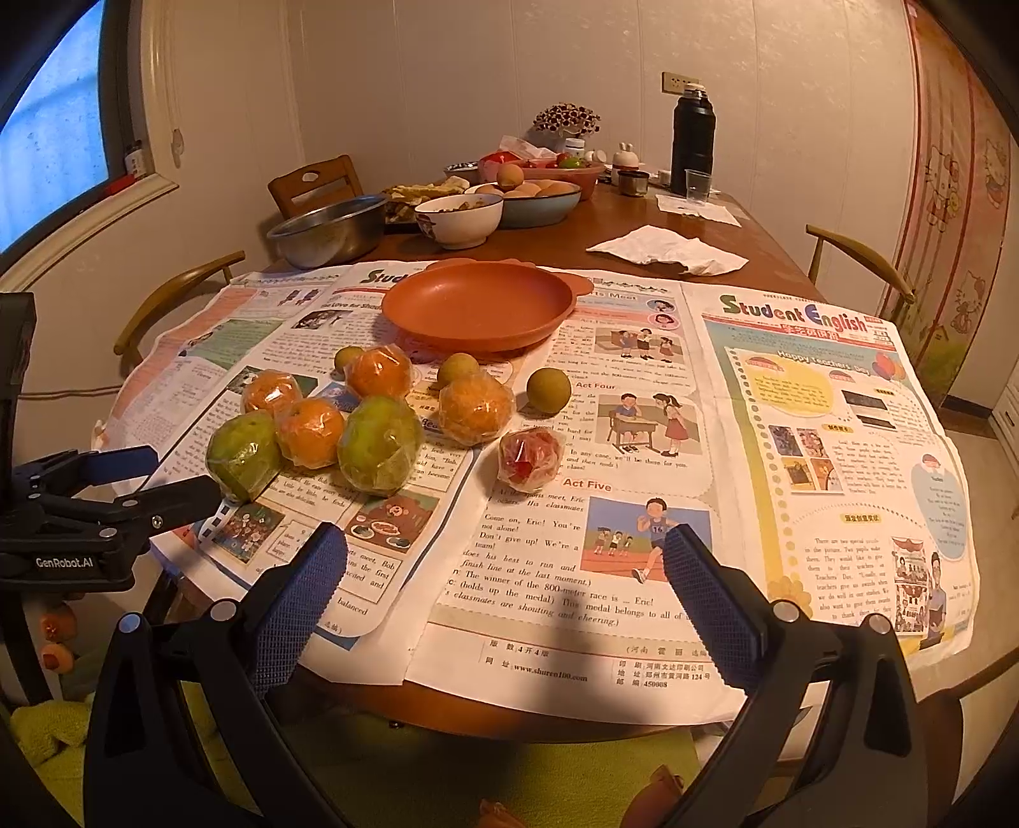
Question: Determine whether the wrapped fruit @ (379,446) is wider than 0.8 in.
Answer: yes

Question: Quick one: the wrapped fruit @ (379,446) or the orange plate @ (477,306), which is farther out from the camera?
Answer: orange plate

